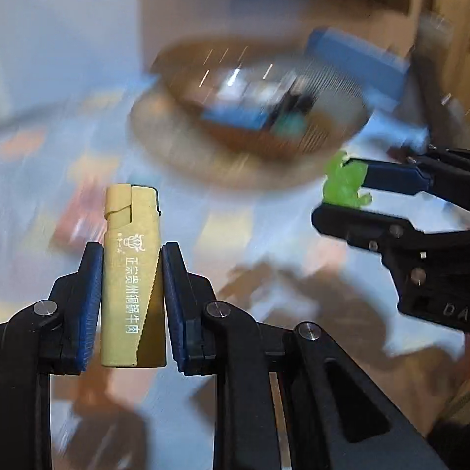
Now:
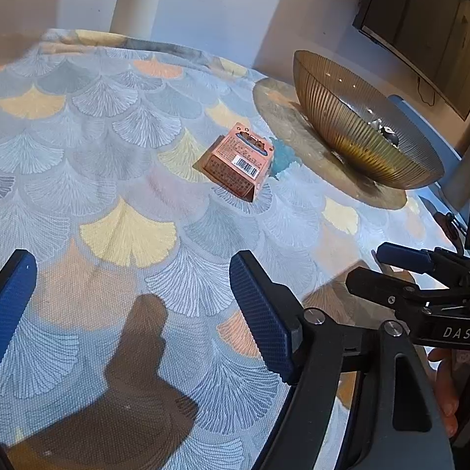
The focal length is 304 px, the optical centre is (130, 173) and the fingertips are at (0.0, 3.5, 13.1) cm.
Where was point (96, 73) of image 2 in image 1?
out of view
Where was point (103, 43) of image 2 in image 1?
out of view
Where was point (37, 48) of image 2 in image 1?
out of view
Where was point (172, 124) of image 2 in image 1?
[28, 206]
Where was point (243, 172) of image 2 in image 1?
[84, 237]
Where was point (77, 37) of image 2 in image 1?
out of view
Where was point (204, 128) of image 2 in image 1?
[61, 195]
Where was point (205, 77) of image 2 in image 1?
[72, 125]
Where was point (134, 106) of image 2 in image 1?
out of view
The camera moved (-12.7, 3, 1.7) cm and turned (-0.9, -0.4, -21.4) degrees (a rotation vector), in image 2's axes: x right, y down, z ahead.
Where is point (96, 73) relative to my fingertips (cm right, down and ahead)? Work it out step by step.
In image 1: out of view, so can't triangulate
Depth ≈ 26.8 cm
Right of the camera ≈ -3.1 cm
Down from the camera ≈ -9.2 cm
From the fingertips = (right, down, depth) - fingertips = (-3.1, -9.2, 26.8) - (0.0, 3.5, 13.1) = (-3.1, -12.7, 13.7) cm
Between the fingers? no
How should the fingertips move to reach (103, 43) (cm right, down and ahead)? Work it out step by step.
In image 1: out of view, so can't triangulate
Depth ≈ 31.1 cm
Right of the camera ≈ -3.0 cm
Down from the camera ≈ -14.3 cm
From the fingertips = (right, down, depth) - fingertips = (-3.0, -14.3, 31.1) - (0.0, 3.5, 13.1) = (-3.0, -17.8, 18.0) cm
Between the fingers? no
